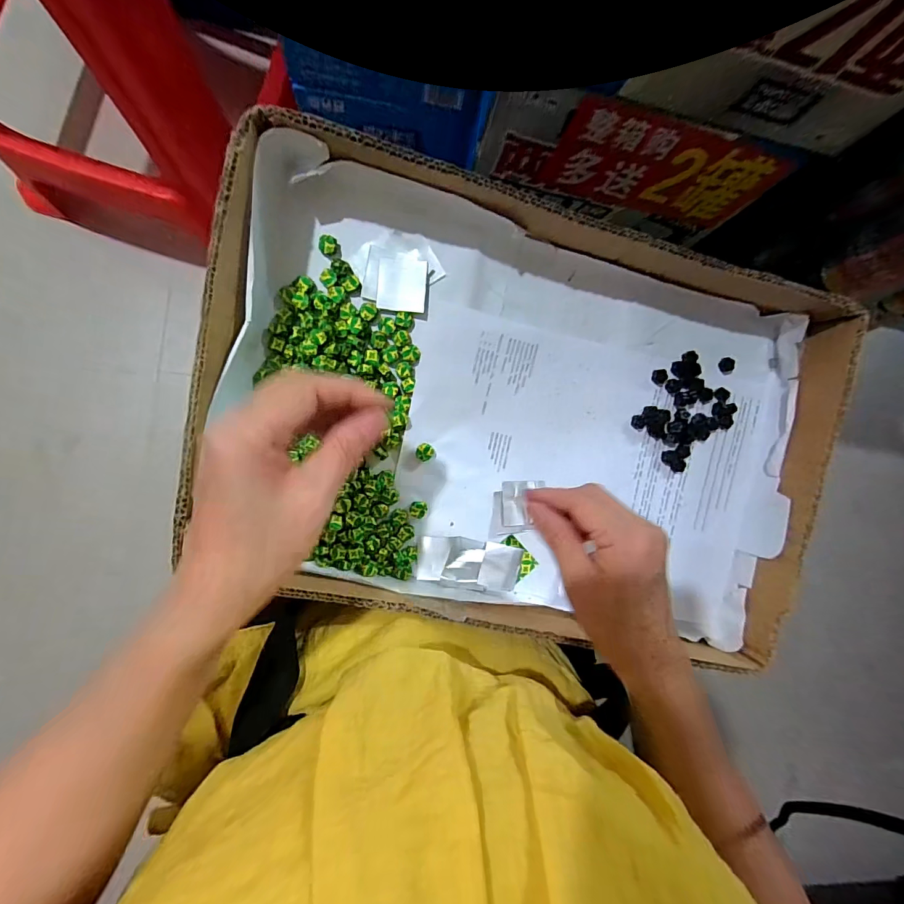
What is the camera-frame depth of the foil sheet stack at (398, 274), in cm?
30.1
